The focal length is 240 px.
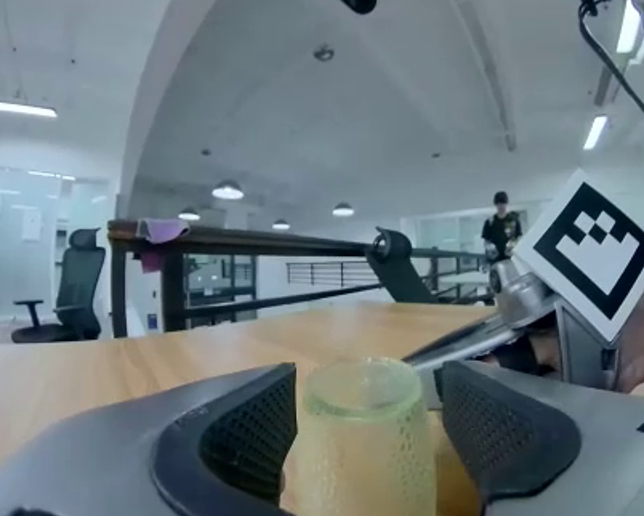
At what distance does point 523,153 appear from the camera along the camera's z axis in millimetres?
3726

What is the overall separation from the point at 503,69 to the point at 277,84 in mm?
2936

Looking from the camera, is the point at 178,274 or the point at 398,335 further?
the point at 178,274

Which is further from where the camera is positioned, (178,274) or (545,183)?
(545,183)

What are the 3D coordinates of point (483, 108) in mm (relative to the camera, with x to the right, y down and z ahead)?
(2480, -2419, 2879)

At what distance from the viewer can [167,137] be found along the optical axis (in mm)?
3533

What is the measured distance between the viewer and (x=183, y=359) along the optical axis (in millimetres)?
387

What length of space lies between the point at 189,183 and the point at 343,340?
5816 mm

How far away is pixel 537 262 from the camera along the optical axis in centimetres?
9.0

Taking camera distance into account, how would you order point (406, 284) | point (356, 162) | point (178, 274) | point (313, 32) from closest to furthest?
point (178, 274) < point (406, 284) < point (313, 32) < point (356, 162)

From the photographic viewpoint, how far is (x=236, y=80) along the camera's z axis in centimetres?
264.6

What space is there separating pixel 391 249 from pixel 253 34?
275.4cm

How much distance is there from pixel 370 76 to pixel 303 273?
5.087 m

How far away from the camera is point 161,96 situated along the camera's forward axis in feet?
5.075

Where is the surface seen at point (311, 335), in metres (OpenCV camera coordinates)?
(-0.026, 0.176, 0.539)

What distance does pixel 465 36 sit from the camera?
174.3cm

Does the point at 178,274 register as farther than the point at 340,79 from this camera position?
No

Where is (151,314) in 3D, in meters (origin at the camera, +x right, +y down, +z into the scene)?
(-4.304, 1.425, 5.552)

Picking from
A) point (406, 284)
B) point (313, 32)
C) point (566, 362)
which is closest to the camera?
point (566, 362)

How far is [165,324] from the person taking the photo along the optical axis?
0.636 metres

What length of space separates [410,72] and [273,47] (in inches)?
68.84

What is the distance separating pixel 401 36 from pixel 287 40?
126.9 cm

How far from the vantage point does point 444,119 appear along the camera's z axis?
332.5 cm
